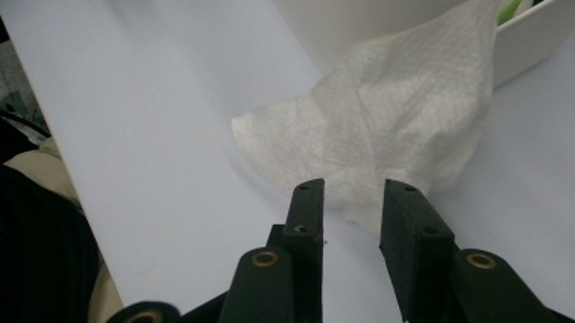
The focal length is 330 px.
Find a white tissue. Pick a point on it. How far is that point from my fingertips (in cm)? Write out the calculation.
Where the fingertips would meet: at (347, 201), depth ~ 11.2 cm
White tissue: at (380, 137), depth ~ 15.3 cm
Ahead = object depth - fingertip depth = 15.3 - 11.2 = 4.1 cm
Right of the fingertips ~ 1.8 cm
Down from the fingertips ~ -2.7 cm
Straight-line distance = sqrt(ahead**2 + right**2 + down**2) = sqrt(4.1**2 + 1.8**2 + (-2.7)**2) = 5.2 cm
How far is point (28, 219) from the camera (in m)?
0.347
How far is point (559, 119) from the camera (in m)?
0.224
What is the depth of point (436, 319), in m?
0.077
